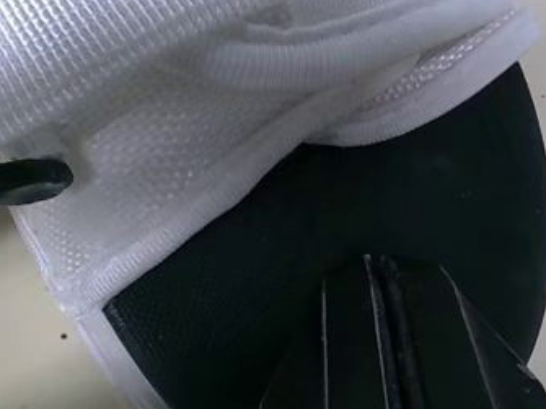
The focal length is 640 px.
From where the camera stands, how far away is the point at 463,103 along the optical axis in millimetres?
112

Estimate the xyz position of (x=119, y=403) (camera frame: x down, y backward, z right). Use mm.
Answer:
(33, -106, -25)

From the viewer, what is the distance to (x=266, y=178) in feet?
0.325

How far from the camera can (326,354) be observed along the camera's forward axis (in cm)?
7.0

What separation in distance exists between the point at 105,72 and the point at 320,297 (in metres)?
0.042

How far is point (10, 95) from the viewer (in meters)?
0.074

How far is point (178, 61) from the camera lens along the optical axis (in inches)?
3.04

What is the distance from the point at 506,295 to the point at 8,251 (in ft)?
0.286

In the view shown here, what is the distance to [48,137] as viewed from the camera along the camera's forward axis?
0.273 ft

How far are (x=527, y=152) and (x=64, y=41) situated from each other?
0.269 feet

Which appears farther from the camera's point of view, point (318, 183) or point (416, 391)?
point (318, 183)

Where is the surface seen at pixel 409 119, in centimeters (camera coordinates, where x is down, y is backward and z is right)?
(-1.3, -9.9, 2.2)

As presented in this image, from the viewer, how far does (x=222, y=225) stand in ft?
0.319

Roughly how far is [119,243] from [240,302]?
0.020 m

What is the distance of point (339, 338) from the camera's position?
7.3cm

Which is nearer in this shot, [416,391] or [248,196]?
[416,391]

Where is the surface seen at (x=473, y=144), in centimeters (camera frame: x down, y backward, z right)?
(-1.1, -11.1, 3.6)

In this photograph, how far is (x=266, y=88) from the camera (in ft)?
0.271

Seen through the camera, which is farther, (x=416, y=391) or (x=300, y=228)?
(x=300, y=228)

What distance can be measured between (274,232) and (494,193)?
0.136ft

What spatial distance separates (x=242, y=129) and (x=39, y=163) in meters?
0.027
